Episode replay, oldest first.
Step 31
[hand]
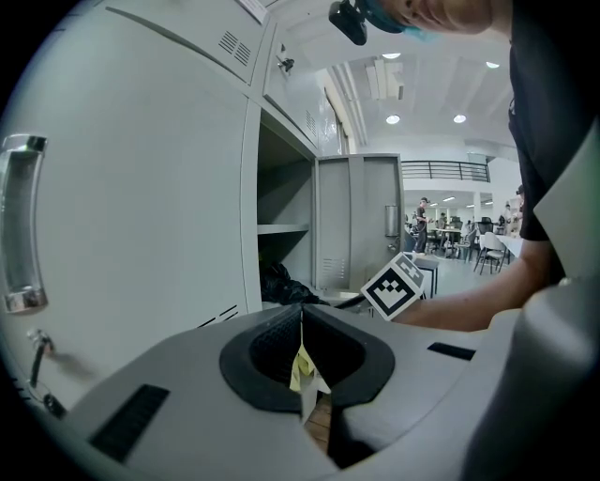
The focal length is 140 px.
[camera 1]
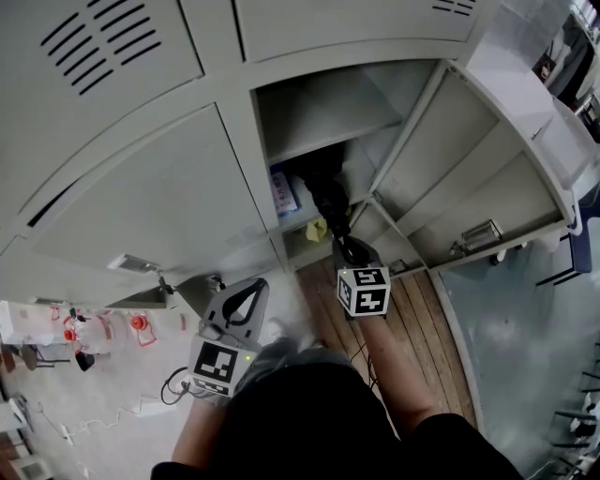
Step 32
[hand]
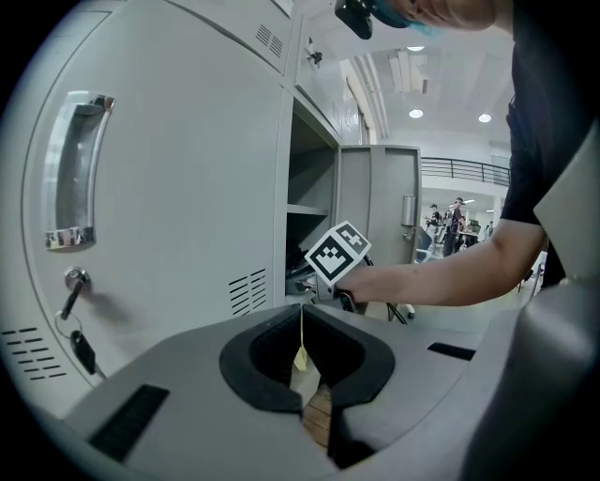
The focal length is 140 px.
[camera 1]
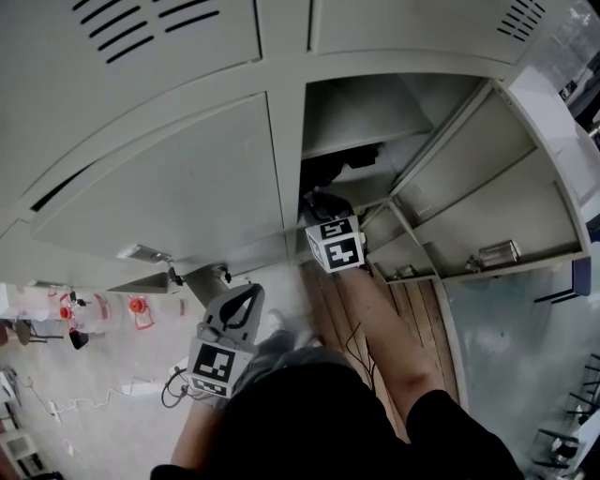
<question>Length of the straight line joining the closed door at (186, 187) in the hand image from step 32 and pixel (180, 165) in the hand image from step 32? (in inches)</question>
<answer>It comes to 0.8 inches.</answer>
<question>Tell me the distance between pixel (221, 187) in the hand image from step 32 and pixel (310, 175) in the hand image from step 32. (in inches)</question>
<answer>Just about 17.5 inches.</answer>
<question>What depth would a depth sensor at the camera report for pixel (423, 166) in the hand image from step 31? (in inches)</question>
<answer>I'd estimate 133.3 inches.</answer>
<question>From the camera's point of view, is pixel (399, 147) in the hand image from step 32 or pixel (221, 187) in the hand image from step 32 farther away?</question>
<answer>Looks like pixel (399, 147) in the hand image from step 32.</answer>
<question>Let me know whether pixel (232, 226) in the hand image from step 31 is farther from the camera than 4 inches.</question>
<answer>Yes.</answer>
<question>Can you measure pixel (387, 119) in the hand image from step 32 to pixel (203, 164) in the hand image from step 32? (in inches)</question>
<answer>It comes to 209.1 inches.</answer>
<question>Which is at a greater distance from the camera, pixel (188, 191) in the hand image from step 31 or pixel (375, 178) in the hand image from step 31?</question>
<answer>Pixel (375, 178) in the hand image from step 31 is the more distant one.</answer>
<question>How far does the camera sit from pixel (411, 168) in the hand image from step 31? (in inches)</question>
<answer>About 140.4 inches.</answer>
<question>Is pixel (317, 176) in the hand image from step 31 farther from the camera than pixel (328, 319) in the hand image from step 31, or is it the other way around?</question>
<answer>Pixel (317, 176) in the hand image from step 31 is deeper.</answer>
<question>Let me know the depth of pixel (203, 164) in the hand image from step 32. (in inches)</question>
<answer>I'd estimate 4.2 inches.</answer>
